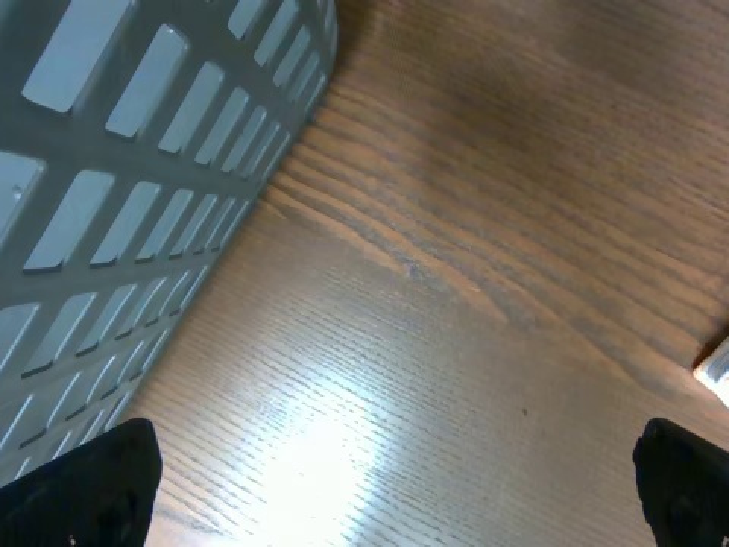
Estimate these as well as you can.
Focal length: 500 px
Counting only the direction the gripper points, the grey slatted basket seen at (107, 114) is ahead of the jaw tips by 5.0 cm.
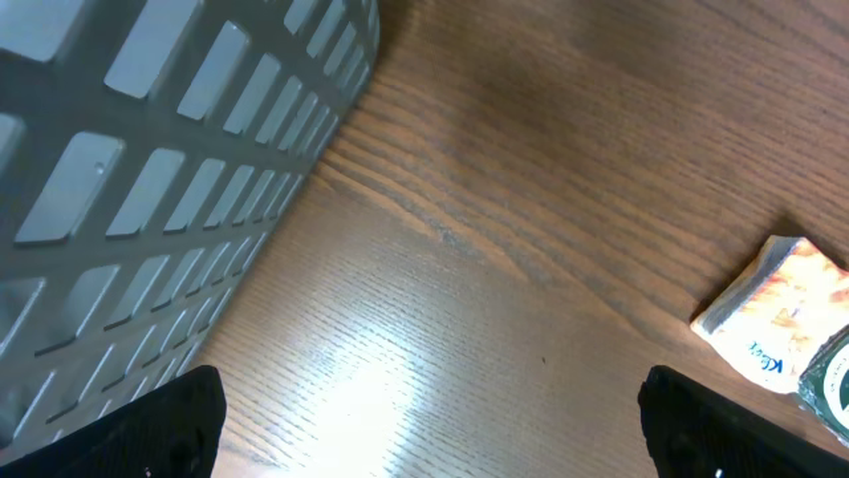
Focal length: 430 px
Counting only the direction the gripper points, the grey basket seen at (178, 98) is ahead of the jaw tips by 4.9 cm.
